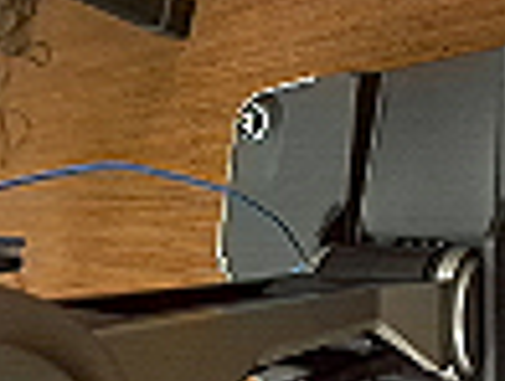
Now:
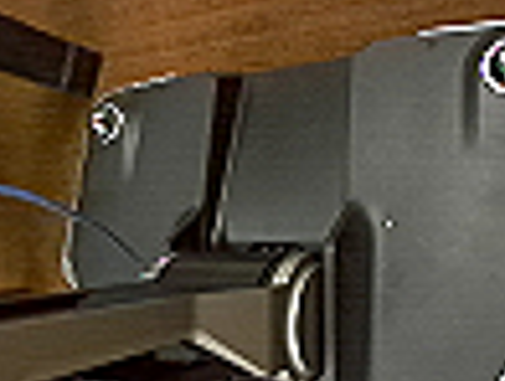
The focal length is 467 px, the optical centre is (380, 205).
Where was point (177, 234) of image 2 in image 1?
[327, 228]
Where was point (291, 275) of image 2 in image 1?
[455, 271]
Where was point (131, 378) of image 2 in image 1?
[321, 365]
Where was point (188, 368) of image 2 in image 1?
[366, 358]
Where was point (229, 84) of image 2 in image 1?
[369, 81]
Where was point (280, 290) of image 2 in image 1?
[448, 286]
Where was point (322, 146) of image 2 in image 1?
[468, 141]
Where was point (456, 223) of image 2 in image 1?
out of view
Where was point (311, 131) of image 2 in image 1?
[455, 125]
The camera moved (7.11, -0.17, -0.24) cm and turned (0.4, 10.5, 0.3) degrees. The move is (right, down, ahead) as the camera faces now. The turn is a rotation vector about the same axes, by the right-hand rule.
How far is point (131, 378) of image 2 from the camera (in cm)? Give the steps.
Same point in image 1: (321, 365)
Lens distortion: small
Without the rotation = (321, 365) rotated by (-0.4, -10.5, -0.3) degrees = (232, 376)
Disparity in x = 232 − 131 = 101 px
Pixels from centre = 232 − 380 = -148 px
Depth = (focal length × move right − pixels from centre × move ahead) ÷ disparity = (467 × 7.11 − (-148) × (-0.24)) ÷ 101 = (3320.37 − 35.52) ÷ 101 = 3284.85 ÷ 101 = 32.5 cm
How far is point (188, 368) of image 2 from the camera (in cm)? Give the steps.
Same point in image 1: (366, 358)
Lens distortion: small
Without the rotation = (366, 358) rotated by (-0.4, -10.5, -0.3) degrees = (280, 365)
Disparity in x = 280 − 188 = 92 px
Pixels from centre = 280 − 380 = -100 px
Depth = (focal length × move right − pixels from centre × move ahead) ÷ disparity = (467 × 7.11 − (-100) × (-0.24)) ÷ 92 = (3320.37 − 24) ÷ 92 = 3296.37 ÷ 92 = 35.8 cm
